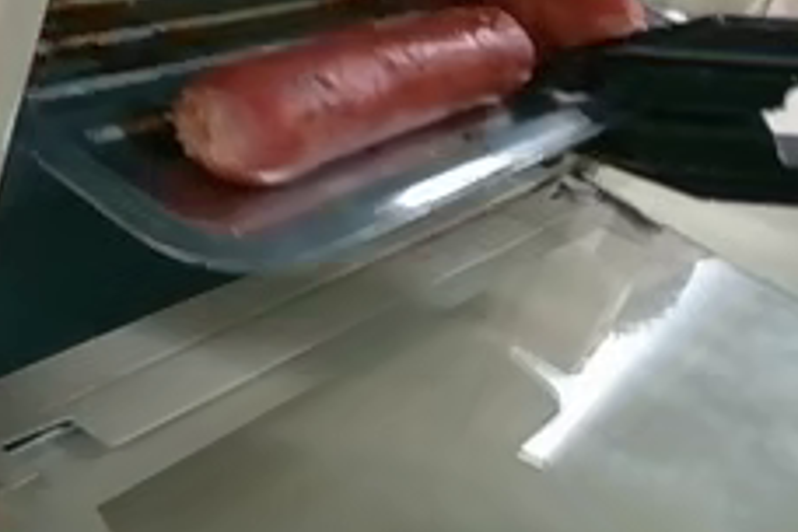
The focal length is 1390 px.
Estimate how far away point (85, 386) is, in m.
0.23
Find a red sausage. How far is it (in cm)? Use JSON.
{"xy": [292, 110], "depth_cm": 22.0}
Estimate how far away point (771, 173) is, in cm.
28.5
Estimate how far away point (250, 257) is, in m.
0.19
